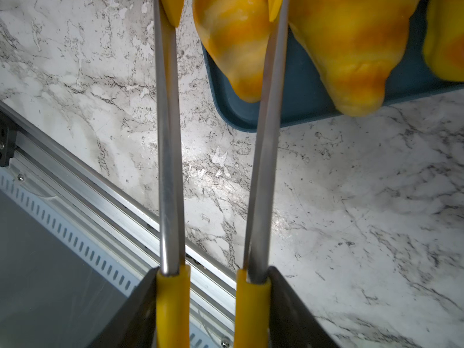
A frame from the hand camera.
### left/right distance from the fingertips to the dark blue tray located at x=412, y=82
144 mm to the right to line up with the dark blue tray located at x=412, y=82.

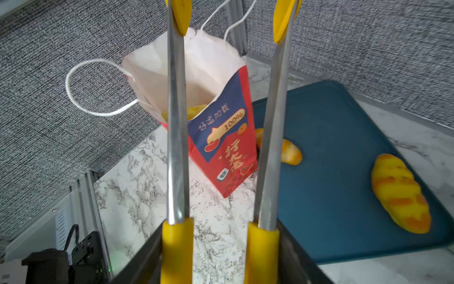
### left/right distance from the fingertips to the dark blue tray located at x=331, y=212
210 mm to the right to line up with the dark blue tray located at x=331, y=212.

